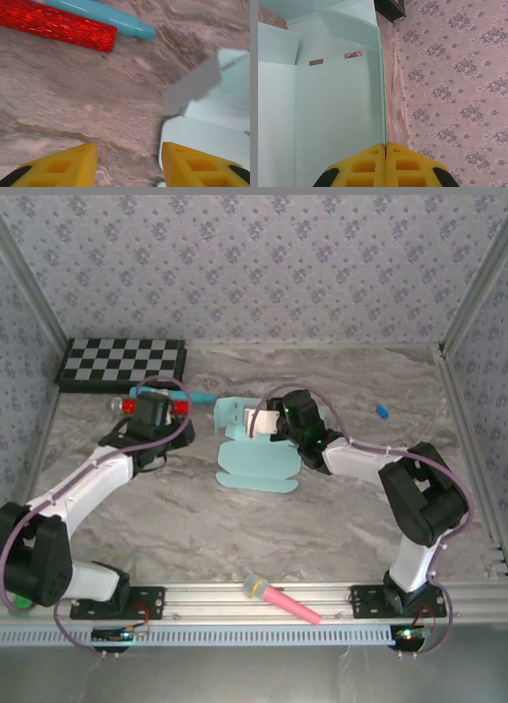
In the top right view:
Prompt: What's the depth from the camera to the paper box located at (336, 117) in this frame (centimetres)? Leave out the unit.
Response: 14.5

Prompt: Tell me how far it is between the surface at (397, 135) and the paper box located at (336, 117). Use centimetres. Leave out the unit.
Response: 25.6

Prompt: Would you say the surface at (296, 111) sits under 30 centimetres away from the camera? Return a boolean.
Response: true

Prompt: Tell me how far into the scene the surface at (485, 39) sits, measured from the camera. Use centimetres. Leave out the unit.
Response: 35.1

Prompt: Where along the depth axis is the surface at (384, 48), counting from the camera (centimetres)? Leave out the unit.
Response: 37.3

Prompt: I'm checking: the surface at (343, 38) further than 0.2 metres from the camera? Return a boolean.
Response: false

